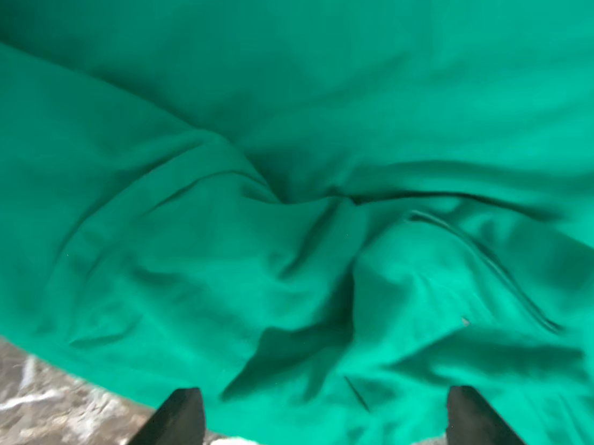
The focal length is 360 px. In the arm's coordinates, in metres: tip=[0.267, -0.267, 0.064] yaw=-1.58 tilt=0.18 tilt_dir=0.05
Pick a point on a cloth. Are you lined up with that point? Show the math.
Cloth: at (317, 148)
Spot straight below the gripper: (323, 313)
Gap right in the image ≈ -0.003 m
Gap up in the image ≈ 0.056 m
Image right, in the arm's axes = (cos(yaw), sin(yaw)) = (cos(-1.58), sin(-1.58)) = (-0.009, -1.000)
Image up, in the arm's axes = (-sin(yaw), cos(yaw)) = (1.000, -0.009)
Move = gap right · image right + gap up · image up = -0.003 · (-0.009, -1.000) + 0.056 · (1.000, -0.009) = (0.056, 0.002) m
Target = tip + move = (0.267, -0.267) + (0.056, 0.002) = (0.323, -0.265) m
Distance to move = √(0.056² + 0.002²) = 0.056 m
Lined up (within 0.02 m)? 0.056 ≥ 0.02, so no
